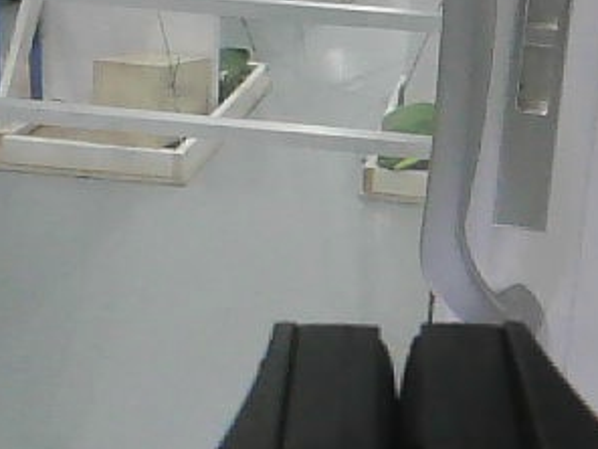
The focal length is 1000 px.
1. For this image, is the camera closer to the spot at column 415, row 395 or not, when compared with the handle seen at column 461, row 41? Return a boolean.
True
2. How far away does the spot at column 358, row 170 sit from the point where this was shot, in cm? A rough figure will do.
About 57 centimetres
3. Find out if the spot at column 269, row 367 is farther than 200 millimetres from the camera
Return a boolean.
False
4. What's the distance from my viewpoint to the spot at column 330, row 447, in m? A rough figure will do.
About 0.09 metres
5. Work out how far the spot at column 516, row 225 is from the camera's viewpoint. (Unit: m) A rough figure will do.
About 0.51 metres
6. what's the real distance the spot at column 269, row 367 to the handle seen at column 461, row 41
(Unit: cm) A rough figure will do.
About 36 centimetres
